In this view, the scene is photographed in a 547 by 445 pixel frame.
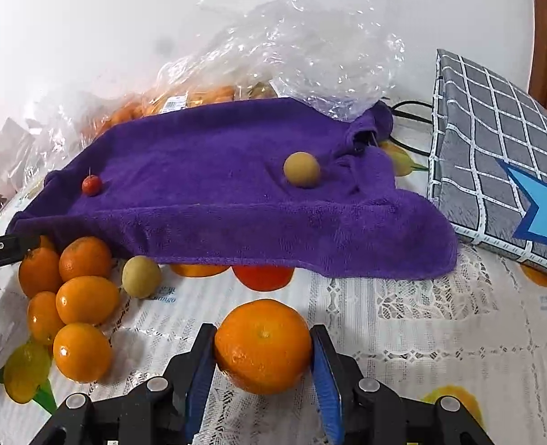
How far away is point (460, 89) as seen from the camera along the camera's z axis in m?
0.238

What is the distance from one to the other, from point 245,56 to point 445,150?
31.6 cm

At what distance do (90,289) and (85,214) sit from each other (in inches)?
2.53

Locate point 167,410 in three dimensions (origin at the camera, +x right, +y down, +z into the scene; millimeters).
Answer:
(-29, 51, 59)

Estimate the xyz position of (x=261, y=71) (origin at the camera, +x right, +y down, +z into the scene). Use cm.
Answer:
(-1.4, -21.2, 34.9)

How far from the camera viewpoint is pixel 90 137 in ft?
1.252

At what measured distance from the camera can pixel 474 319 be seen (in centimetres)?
11.5

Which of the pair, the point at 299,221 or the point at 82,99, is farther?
the point at 82,99

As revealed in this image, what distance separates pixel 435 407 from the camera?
5.7 centimetres

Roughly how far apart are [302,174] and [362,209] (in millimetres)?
76

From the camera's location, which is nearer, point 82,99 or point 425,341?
point 425,341

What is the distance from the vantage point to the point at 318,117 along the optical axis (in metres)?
0.274

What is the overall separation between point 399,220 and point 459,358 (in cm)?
7.6

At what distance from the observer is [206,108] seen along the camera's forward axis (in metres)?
0.314

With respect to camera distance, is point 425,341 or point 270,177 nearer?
point 425,341

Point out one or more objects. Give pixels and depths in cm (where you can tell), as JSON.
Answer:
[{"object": "white lace-patterned tablecloth", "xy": [416, 342]}, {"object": "deep purple terry towel", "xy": [240, 207], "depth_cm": 14.7}]

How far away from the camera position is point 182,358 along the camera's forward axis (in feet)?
0.270

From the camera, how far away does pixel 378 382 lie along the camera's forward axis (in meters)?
0.069
